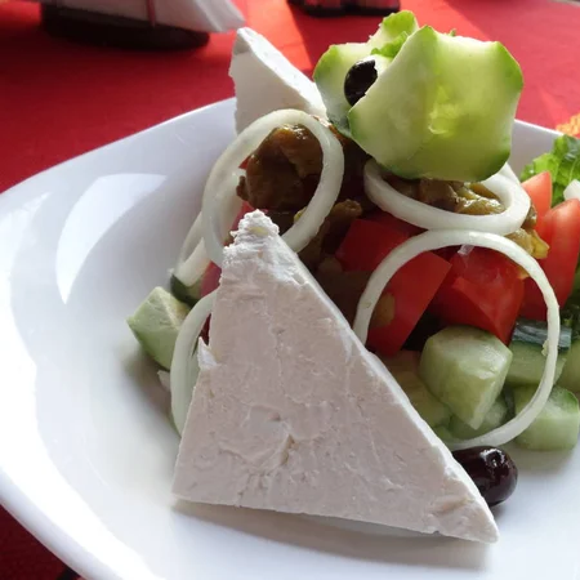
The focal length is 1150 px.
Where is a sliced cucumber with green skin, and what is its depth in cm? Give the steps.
Pixel: (441, 108)
Edge pixels: (358, 145), (521, 74)
Size in the image = sqrt((521 - 358)^2 + (145 - 74)^2) = 178 px
Real size ≈ 5.2 cm
Depth = focal length * real size / size in the image = 1150 * 5.2 / 178 = 33.6 cm
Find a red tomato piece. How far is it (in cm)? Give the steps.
Pixel: (401, 284)
Edge pixels: (366, 219), (411, 330)
Size in the image = sqrt((411 - 366)^2 + (330 - 219)^2) = 120 px
Real size ≈ 3.6 cm
Depth = focal length * real size / size in the image = 1150 * 3.6 / 120 = 34.5 cm
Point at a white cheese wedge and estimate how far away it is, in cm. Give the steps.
Pixel: (311, 410)
Edge pixels: (215, 299), (468, 539)
Size in the image = sqrt((468 - 215)^2 + (539 - 299)^2) = 349 px
Real size ≈ 9.2 cm
Depth = focal length * real size / size in the image = 1150 * 9.2 / 349 = 30.3 cm
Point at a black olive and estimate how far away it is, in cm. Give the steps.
Pixel: (489, 472)
Edge pixels: (465, 449), (511, 493)
Size in the image = sqrt((511 - 465)^2 + (493 - 449)^2) = 64 px
Real size ≈ 1.8 cm
Depth = focal length * real size / size in the image = 1150 * 1.8 / 64 = 32.3 cm
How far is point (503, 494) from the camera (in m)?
0.328
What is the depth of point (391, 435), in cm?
30.3
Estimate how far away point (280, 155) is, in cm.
35.7
